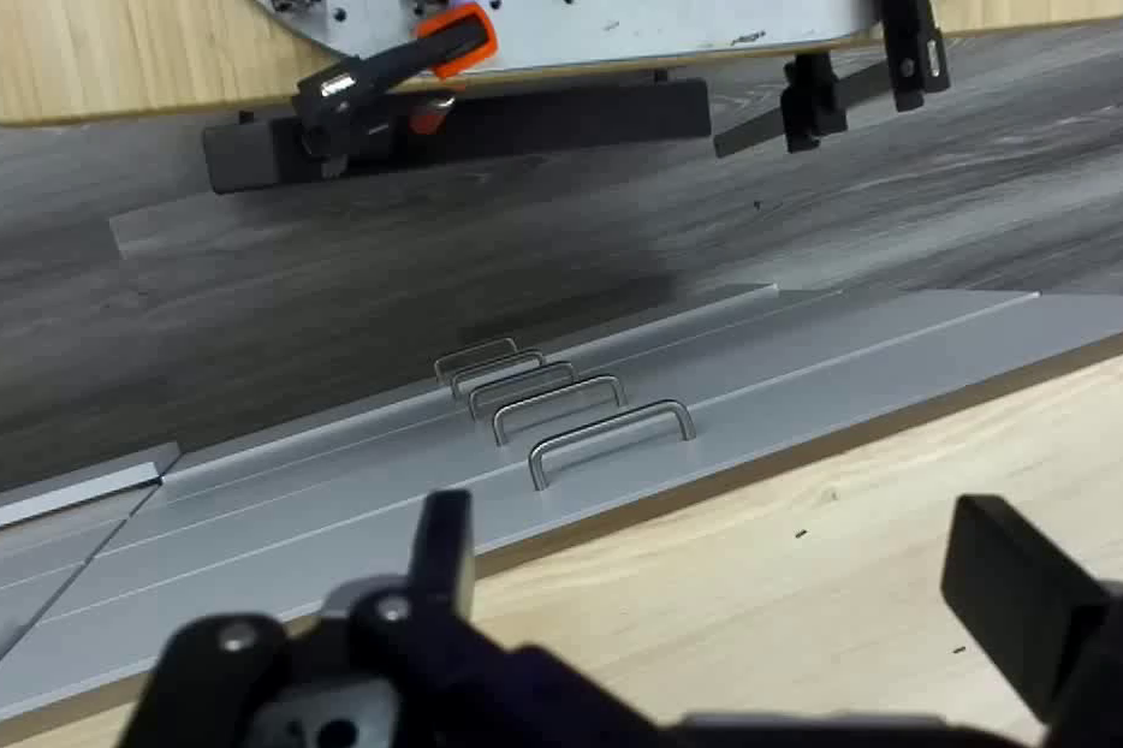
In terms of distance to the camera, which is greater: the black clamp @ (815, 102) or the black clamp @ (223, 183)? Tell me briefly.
The black clamp @ (223, 183) is more distant.

